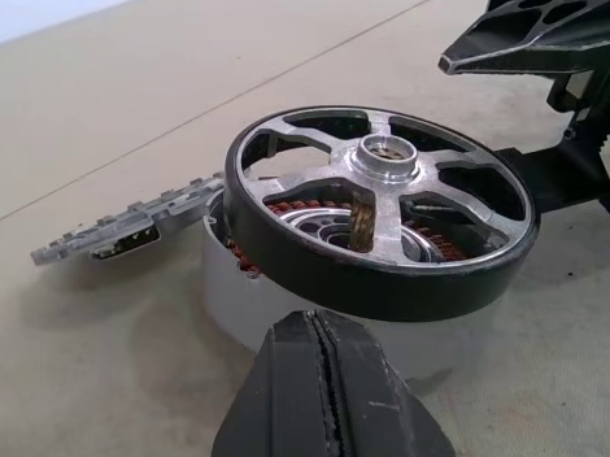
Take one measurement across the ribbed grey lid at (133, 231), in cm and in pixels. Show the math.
True size ≈ 1.5 cm
Endpoints: (124, 210), (140, 247)
Apparent size = √((140 − 124)² + (247 − 210)²) = 40 px
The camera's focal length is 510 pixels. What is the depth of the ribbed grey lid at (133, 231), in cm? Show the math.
Depth = focal length × true size ÷ apparent size = 510 × 1.5 ÷ 40 = 19.1 cm
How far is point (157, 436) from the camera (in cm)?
15.2
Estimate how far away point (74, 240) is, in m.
0.188
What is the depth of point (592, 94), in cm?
15.9
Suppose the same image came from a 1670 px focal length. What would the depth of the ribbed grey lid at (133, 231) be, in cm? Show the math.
Depth = focal length × true size ÷ apparent size = 1670 × 1.5 ÷ 40 = 62.6 cm
